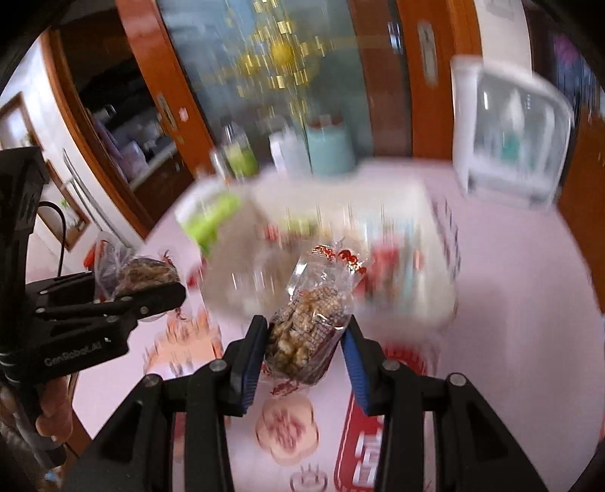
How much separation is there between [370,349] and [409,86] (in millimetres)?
587

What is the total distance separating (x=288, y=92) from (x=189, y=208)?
38.8cm

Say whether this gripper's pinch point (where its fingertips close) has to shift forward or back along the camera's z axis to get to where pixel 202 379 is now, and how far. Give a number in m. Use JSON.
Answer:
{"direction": "back", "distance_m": 0.063}

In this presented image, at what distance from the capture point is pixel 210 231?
0.425m

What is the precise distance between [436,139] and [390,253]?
445 millimetres

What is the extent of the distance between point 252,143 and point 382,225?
531 mm

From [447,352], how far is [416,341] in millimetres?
47

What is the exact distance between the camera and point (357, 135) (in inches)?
21.75

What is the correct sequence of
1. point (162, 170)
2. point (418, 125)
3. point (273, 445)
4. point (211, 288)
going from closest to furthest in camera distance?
point (273, 445) → point (211, 288) → point (418, 125) → point (162, 170)

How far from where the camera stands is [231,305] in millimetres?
333

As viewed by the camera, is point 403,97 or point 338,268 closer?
point 338,268

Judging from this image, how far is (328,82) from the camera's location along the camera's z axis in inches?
17.50

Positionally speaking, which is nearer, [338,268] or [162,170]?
[338,268]

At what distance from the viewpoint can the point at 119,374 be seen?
311mm

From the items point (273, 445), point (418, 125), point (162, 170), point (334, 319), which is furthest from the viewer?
point (162, 170)

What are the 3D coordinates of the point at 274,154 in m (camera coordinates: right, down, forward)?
(-0.075, -0.278, 0.561)

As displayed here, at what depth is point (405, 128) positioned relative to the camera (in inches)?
19.14

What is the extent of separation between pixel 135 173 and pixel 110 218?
361 millimetres

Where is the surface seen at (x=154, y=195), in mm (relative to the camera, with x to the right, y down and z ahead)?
(-968, -420, 1238)

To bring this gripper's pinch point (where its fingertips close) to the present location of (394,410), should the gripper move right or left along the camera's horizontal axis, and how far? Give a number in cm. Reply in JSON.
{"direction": "right", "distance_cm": 2.6}

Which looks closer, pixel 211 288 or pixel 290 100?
pixel 211 288

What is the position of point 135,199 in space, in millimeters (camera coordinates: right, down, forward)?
(-969, -352, 1049)

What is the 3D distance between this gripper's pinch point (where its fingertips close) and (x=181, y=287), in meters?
0.092

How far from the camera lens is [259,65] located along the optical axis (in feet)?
1.411

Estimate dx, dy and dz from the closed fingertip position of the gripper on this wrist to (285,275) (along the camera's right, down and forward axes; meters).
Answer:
(-0.025, -0.016, 0.183)

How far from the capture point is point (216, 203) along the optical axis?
446mm

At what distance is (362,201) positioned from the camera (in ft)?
1.262
